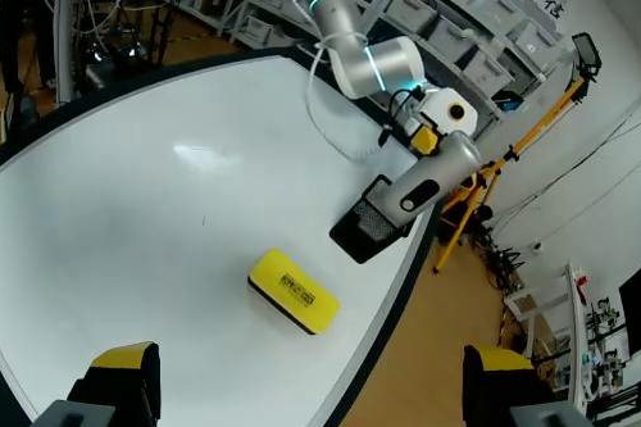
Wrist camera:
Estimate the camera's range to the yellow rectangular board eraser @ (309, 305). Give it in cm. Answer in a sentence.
From the lens, the yellow rectangular board eraser @ (309, 305) is about 30.5 cm away.
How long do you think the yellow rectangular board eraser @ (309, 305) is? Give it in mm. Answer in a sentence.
In real life, the yellow rectangular board eraser @ (309, 305) is about 109 mm long.
